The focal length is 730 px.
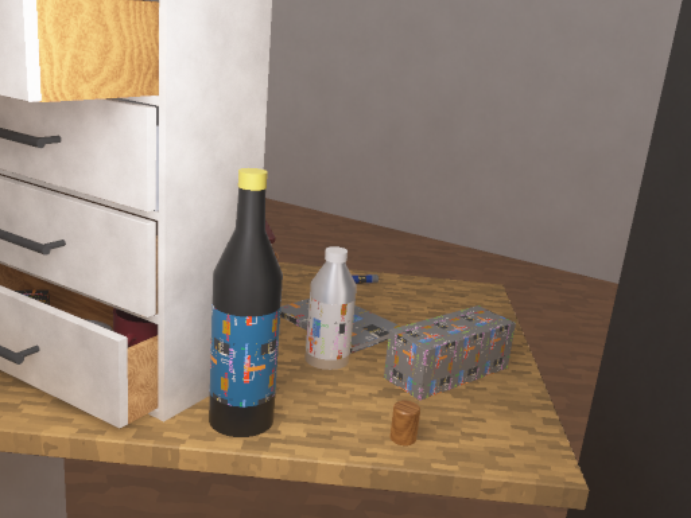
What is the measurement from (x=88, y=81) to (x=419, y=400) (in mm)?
551

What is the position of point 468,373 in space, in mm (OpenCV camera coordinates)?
(168, 157, 991)

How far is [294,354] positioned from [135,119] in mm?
430

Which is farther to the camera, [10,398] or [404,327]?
[404,327]

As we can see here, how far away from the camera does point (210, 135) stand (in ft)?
2.612

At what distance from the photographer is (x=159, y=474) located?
7.376 ft

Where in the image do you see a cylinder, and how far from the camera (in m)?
[404, 423], 0.828 m

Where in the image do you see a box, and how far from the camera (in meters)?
(447,351), 0.946 meters

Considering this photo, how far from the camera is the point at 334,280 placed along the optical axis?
0.968 m

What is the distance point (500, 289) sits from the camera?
1362 millimetres

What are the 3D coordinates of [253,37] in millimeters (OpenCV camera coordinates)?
(-102, -249, 817)

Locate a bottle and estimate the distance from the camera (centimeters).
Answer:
(330, 312), 97.4 centimeters

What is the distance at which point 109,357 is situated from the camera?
0.787m

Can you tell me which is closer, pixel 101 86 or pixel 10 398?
pixel 101 86

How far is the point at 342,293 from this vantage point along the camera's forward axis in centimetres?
96.8

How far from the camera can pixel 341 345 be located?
3.266ft

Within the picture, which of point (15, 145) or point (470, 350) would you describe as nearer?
point (15, 145)

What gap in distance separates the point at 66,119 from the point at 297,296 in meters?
0.544

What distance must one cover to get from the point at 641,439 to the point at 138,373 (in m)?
0.844

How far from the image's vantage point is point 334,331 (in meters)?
0.984
